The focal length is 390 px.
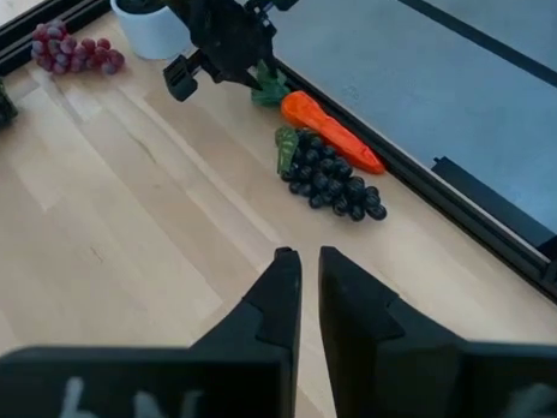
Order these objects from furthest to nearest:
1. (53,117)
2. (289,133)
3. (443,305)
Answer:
(53,117)
(289,133)
(443,305)

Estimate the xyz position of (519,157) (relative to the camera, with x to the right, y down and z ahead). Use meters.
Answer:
(0.856, -0.182, 1.403)

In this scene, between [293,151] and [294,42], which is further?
[294,42]

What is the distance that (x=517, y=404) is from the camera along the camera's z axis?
36 mm

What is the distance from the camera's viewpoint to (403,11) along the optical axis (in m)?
1.760

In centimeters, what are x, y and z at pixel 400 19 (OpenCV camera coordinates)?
(54.1, -84.4, 173.1)

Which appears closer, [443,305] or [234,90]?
[443,305]

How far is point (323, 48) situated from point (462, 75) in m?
0.575

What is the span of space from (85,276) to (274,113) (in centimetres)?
30.6

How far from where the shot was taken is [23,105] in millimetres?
542

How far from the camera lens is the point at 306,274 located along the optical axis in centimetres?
41.9

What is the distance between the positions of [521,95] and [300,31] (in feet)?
3.051

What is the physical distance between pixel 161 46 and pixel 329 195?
0.332 meters

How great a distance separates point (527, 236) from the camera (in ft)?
1.383

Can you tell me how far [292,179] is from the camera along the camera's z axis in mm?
443

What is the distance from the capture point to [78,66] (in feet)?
1.781

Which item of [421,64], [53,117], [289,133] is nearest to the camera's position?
[289,133]

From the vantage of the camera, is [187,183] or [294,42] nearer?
[187,183]

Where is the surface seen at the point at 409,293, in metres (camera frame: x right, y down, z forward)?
(0.136, 0.088, 0.406)

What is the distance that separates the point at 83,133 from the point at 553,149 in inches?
61.31

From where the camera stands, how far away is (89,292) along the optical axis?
0.420 meters

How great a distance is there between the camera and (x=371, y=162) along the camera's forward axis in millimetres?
456

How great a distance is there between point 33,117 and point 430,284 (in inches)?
22.19
